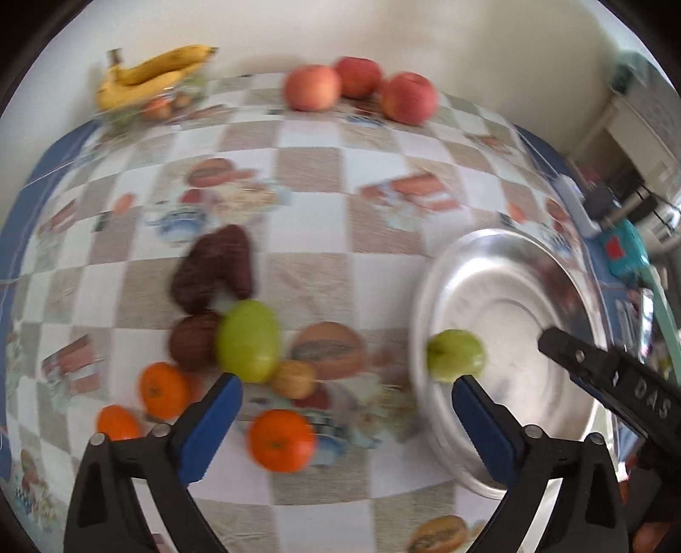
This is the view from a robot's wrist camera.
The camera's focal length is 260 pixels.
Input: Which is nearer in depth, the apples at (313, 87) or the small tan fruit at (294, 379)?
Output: the small tan fruit
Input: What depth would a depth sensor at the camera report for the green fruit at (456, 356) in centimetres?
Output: 14.6 cm
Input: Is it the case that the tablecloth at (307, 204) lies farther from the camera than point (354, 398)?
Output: yes
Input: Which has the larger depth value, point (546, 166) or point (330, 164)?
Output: point (546, 166)
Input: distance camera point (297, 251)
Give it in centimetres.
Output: 19.0 cm
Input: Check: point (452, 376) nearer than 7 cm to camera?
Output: no
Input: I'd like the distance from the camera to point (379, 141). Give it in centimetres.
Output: 24.5 cm
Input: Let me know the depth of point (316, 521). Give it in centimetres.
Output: 12.4 cm
